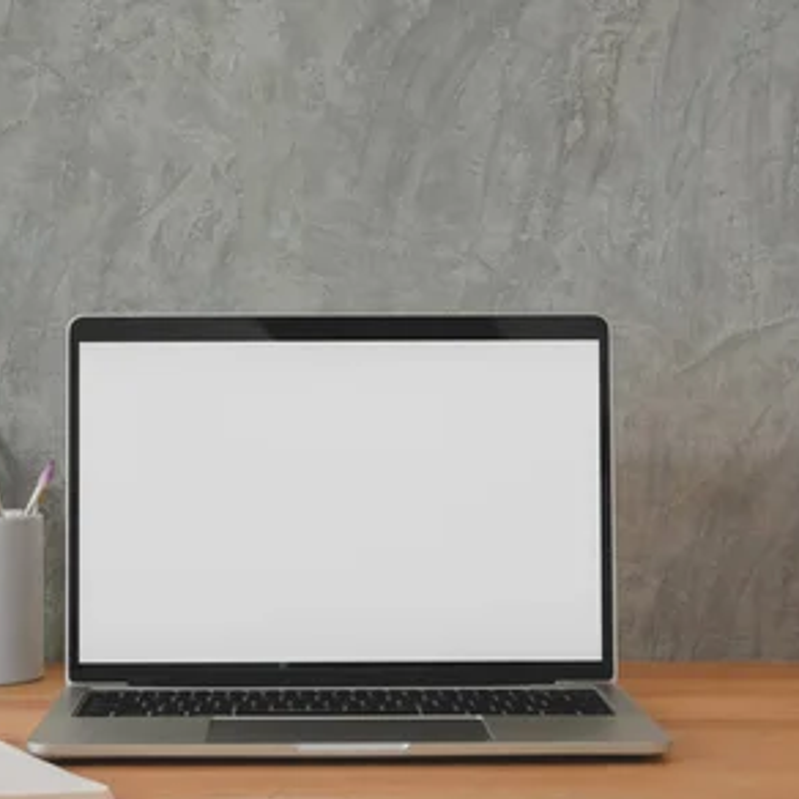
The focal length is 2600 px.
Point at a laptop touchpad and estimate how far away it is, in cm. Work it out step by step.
Pixel: (346, 731)
Endpoints: (212, 731), (488, 731)
Size in the image = 488 - 212 = 276 px
True size ~ 13.8 cm
Distance from the camera = focal length * true size / size in the image = 2600 * 13.8 / 276 = 130.0 cm
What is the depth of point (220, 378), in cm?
141.2
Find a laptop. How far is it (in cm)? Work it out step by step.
Pixel: (340, 540)
Endpoints: (67, 534), (608, 545)
Size in the image = sqrt((608 - 67)**2 + (545 - 534)**2) = 541 px
True size ~ 29.3 cm
Distance from the camera = focal length * true size / size in the image = 2600 * 29.3 / 541 = 140.8 cm
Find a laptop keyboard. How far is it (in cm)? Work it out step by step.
Pixel: (343, 701)
Endpoints: (80, 707), (606, 707)
Size in the image = 606 - 80 = 526 px
True size ~ 27.7 cm
Distance from the camera = focal length * true size / size in the image = 2600 * 27.7 / 526 = 136.9 cm
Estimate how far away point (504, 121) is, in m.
1.528
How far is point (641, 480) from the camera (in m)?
1.535
